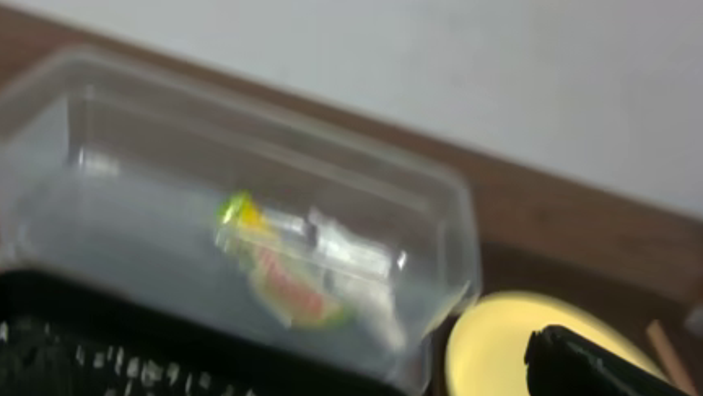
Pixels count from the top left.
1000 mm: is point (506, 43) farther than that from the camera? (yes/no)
no
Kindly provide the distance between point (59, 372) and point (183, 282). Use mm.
283 mm
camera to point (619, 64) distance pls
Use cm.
60.3 cm
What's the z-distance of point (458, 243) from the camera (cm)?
36.4 cm
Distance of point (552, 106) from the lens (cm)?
63.7 cm
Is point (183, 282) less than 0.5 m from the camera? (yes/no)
yes
